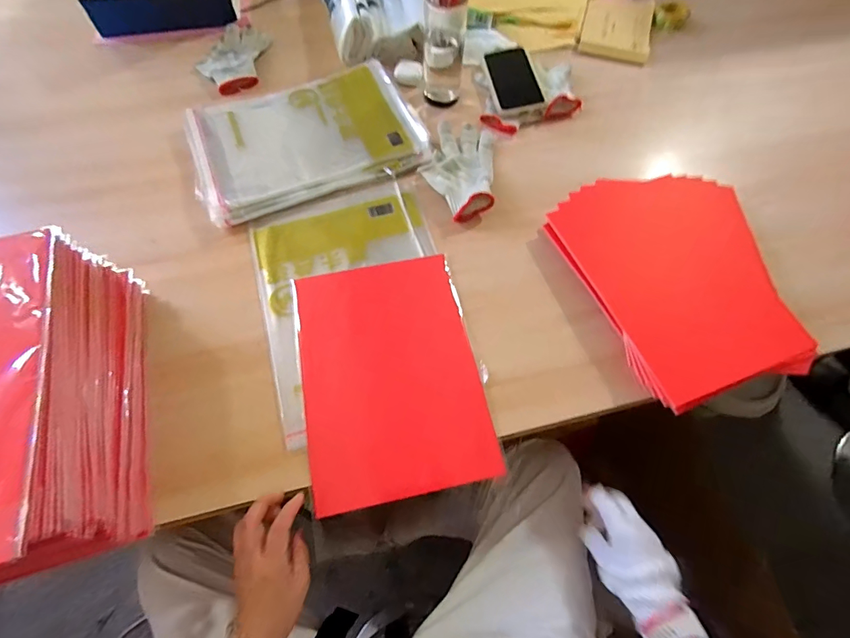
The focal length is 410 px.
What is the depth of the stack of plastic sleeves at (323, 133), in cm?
66.5
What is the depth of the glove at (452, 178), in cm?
63.1
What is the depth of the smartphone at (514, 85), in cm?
72.4
